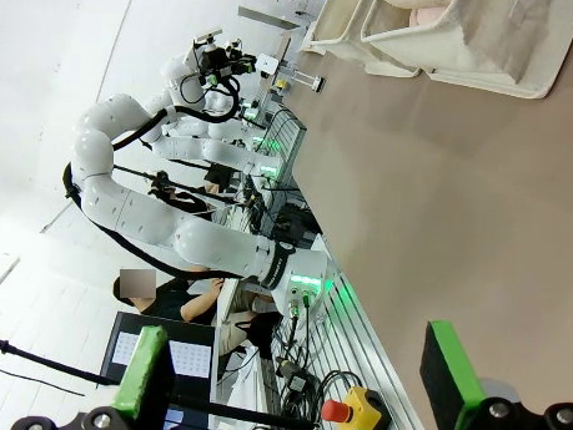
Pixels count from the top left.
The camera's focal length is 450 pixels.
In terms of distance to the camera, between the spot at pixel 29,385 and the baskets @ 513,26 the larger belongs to the spot at pixel 29,385.
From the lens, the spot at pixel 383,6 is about 58.8 cm away.
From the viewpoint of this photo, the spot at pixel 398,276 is 54.6 cm away.
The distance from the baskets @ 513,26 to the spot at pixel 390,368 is 58.8 cm.
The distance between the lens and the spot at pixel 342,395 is 86.2 cm.
